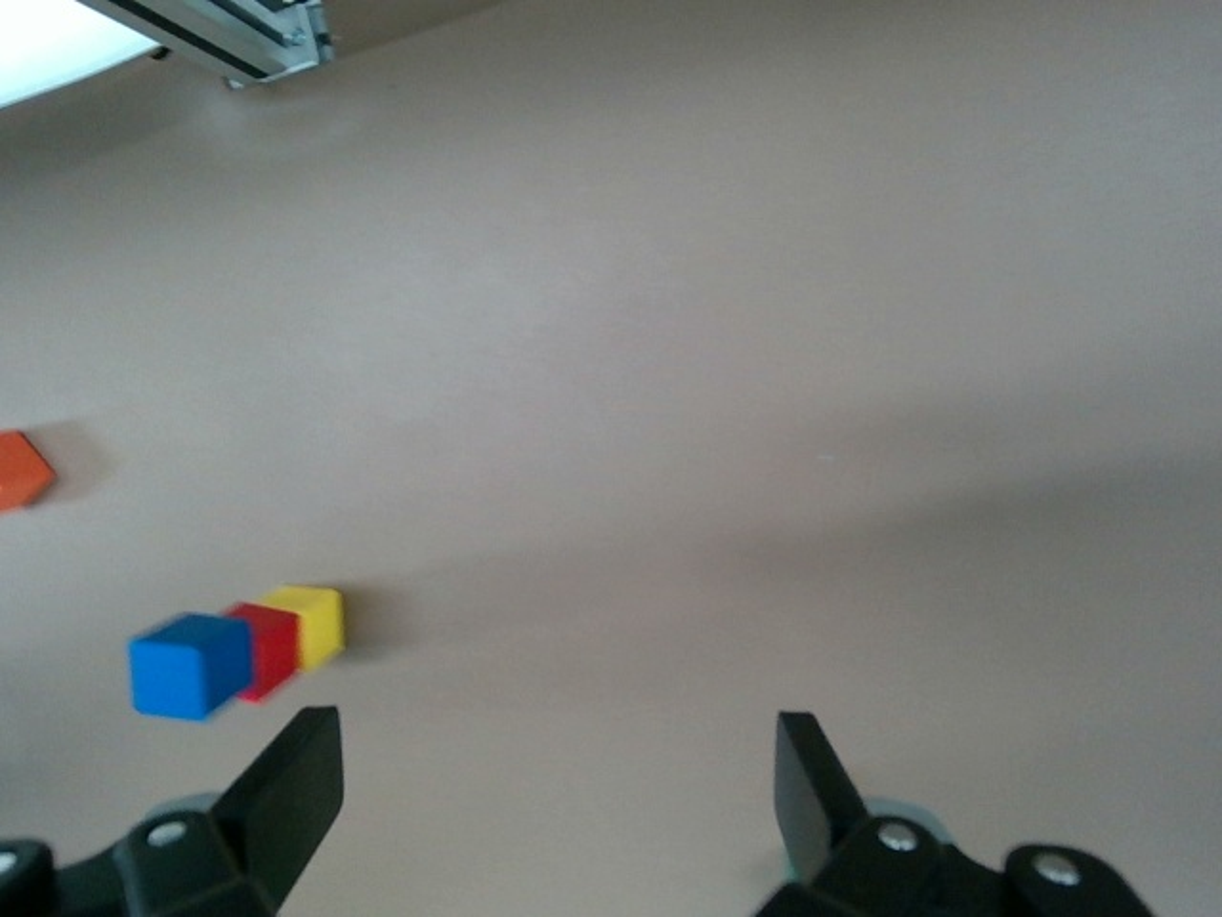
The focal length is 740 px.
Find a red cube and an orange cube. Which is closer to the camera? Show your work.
Red cube: at (273, 629), depth ≈ 51.1 cm
Orange cube: at (27, 476), depth ≈ 59.6 cm
Compare the depths: 51.1 < 59.6
Closer: red cube
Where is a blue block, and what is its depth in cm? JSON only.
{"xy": [188, 663], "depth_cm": 44.6}
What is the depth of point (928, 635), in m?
0.523
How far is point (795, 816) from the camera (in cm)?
13.3
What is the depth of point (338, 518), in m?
0.580
